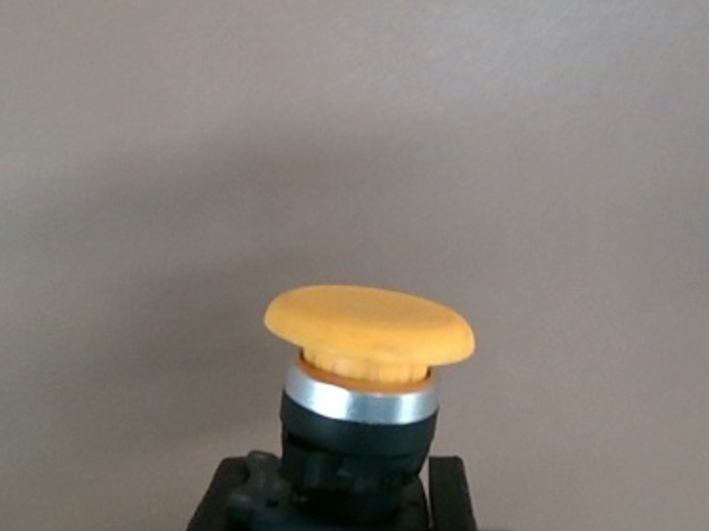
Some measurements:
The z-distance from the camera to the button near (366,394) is 12.7 cm.
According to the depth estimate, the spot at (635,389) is 36.3 cm from the camera.
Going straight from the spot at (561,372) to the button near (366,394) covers 25.7 cm.
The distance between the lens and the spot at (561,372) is 36.2 cm.
